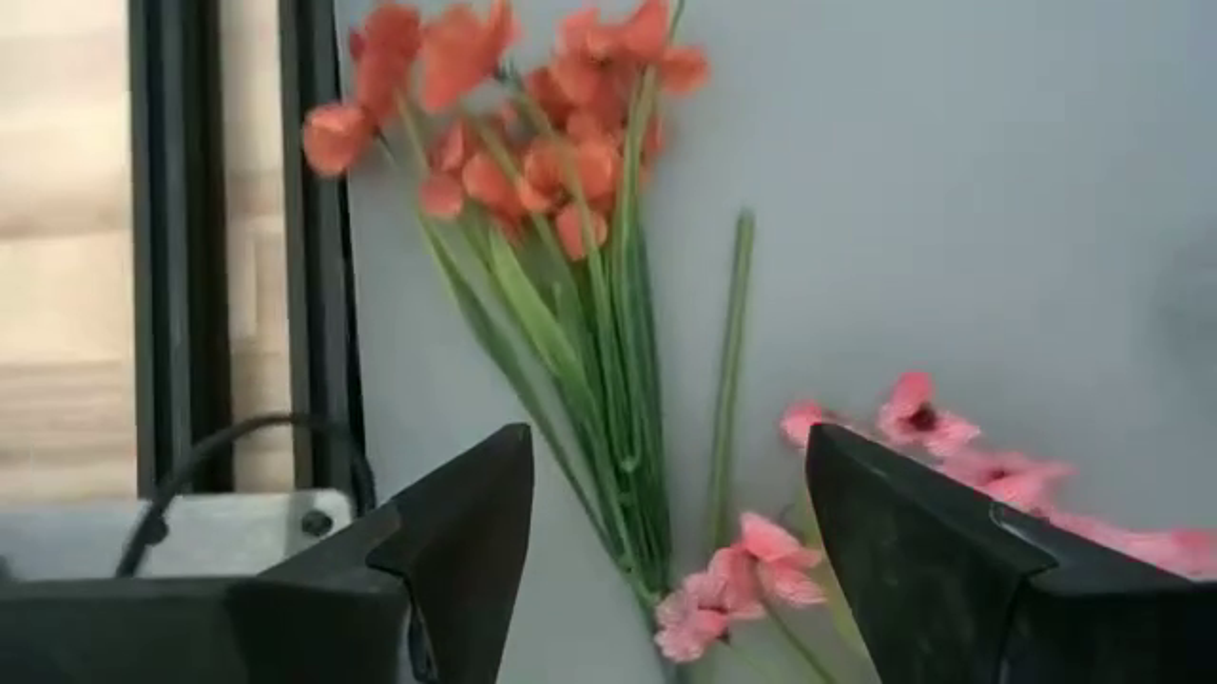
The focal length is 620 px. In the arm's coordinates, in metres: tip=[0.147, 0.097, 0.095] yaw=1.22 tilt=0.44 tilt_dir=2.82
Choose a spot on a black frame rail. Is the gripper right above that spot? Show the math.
Black frame rail: pixel (183, 360)
Going straight down, the gripper lands at: (651, 432)
Gap right in the picture ≈ -0.162 m
Gap up in the picture ≈ 0.025 m
Picture right, in the arm's axes = (cos(yaw), sin(yaw)) = (cos(1.22), sin(1.22)) = (0.344, 0.939)
Picture up, in the arm's axes = (-sin(yaw), cos(yaw)) = (-0.939, 0.344)
Move = gap right × picture right + gap up × picture up = -0.162 × (0.344, 0.939) + 0.025 × (-0.939, 0.344) = (-0.079, -0.144) m
Target = tip + move = (0.147, 0.097) + (-0.079, -0.144) = (0.068, -0.047) m
Distance to move = √((-0.079)² + (-0.144)²) = 0.164 m
Lined up (within 0.02 m)? 0.164 ≥ 0.02, so no
